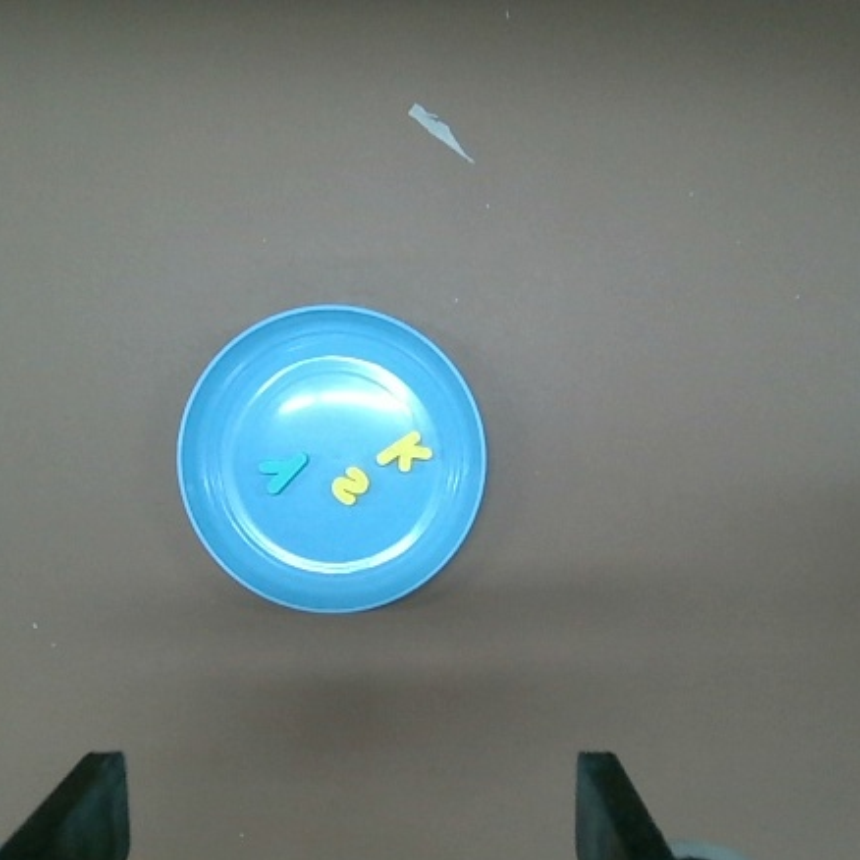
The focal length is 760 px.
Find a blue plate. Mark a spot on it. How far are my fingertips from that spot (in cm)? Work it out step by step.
Where the fingertips would meet: at (355, 767), depth ≈ 16.4 cm
Blue plate: at (332, 460), depth ≈ 50.3 cm
Ahead = object depth - fingertip depth = 50.3 - 16.4 = 33.9 cm
Right of the fingertips ≈ -3.6 cm
Down from the fingertips ≈ -7.5 cm
Straight-line distance = √(ahead² + right² + down²) = √(33.9² + (-3.6)² + (-7.5)²) = 34.9 cm
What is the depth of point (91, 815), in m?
0.132
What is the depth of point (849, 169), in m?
0.505
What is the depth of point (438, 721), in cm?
52.0
